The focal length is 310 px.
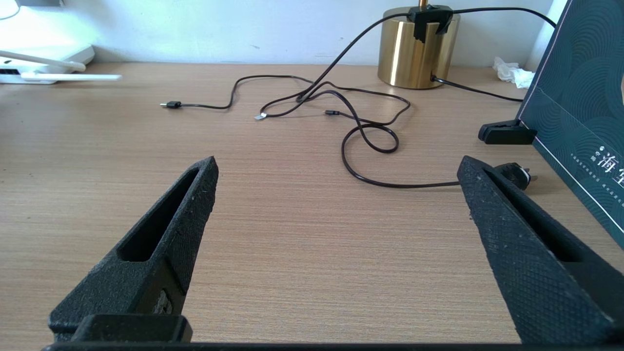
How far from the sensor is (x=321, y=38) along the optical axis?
58.7 centimetres

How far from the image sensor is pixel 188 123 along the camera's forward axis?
439mm

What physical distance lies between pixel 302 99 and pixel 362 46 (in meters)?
0.196

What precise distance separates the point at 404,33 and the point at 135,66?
0.502m

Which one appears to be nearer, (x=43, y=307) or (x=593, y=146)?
(x=43, y=307)

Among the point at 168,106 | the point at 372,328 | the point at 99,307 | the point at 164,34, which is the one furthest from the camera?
the point at 164,34

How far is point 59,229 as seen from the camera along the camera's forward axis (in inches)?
11.46

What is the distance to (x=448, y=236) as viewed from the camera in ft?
0.929

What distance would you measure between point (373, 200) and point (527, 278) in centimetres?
23.9

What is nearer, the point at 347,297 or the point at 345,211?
the point at 347,297

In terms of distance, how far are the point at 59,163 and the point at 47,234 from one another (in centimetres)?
12.3

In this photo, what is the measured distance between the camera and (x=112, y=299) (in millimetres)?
64

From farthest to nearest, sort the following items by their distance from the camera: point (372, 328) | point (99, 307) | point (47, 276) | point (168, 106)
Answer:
1. point (168, 106)
2. point (47, 276)
3. point (372, 328)
4. point (99, 307)

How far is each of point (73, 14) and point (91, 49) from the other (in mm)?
61

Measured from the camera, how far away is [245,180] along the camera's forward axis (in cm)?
34.4

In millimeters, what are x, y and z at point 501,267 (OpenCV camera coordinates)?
(55, 26, 92)

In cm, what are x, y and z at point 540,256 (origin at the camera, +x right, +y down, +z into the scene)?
(5.5, 1.9, 7.7)

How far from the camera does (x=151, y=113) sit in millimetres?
462

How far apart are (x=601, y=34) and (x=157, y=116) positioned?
20.67 inches

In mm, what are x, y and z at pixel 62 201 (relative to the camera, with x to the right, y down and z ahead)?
(-257, 24, 320)

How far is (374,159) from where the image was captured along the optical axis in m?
0.374

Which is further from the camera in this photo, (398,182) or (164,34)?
(164,34)

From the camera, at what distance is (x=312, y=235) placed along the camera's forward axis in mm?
284
